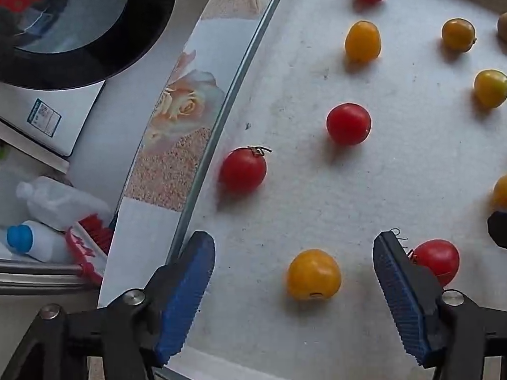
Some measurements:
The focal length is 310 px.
**Question:** gripper aperture needed for the red tomato at (x=347, y=120) in cm? No need to be exact. Just the number.
**Answer:** 2

**Question:** From where this photo was taken, how far away is the yellow cherry tomato at (x=314, y=274) in cm? No need to be exact. Just the number.
**Answer:** 11

**Question:** With the gripper opened to 4 cm, will the yellow cherry tomato at (x=314, y=274) fit between the fingers? True or false?
**Answer:** true

